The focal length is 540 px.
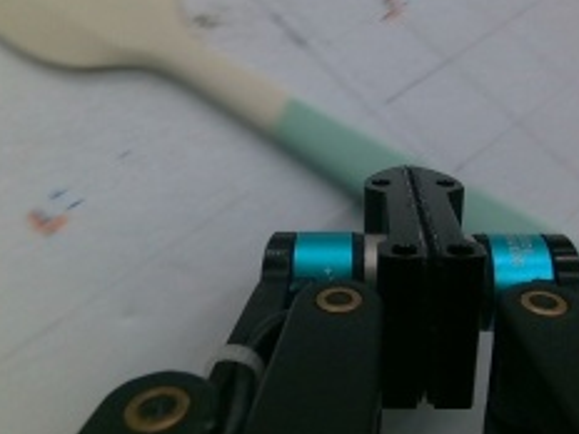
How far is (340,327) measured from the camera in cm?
6.6

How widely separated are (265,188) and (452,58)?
0.059m

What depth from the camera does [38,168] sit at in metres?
0.128

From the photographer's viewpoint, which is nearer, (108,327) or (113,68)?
(108,327)

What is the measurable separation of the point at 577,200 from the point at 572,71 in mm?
37

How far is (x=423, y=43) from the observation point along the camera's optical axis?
0.135 meters

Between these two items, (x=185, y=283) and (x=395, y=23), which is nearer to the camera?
(x=185, y=283)

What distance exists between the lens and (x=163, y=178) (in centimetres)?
12.4

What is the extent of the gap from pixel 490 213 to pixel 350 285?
55 millimetres

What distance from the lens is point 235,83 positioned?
13.4 centimetres

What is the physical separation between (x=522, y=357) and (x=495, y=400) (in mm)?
14

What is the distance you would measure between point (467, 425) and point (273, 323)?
44mm

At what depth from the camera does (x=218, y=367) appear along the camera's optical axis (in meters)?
0.068

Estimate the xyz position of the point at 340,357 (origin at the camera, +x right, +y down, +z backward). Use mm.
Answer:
(6, 16, -61)

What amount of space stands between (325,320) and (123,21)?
0.111 m

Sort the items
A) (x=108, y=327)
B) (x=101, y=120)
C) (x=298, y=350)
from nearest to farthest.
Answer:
(x=298, y=350) → (x=108, y=327) → (x=101, y=120)

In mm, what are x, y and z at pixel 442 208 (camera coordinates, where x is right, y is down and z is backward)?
(25, -1, -85)

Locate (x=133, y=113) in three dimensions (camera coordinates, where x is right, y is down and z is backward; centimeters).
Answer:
(-3.6, -2.5, -13.2)

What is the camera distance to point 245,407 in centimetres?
6.3

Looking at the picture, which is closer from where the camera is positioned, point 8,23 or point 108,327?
point 108,327

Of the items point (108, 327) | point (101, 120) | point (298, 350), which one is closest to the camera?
point (298, 350)

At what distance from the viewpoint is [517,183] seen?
116mm

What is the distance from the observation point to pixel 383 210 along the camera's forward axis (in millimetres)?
92
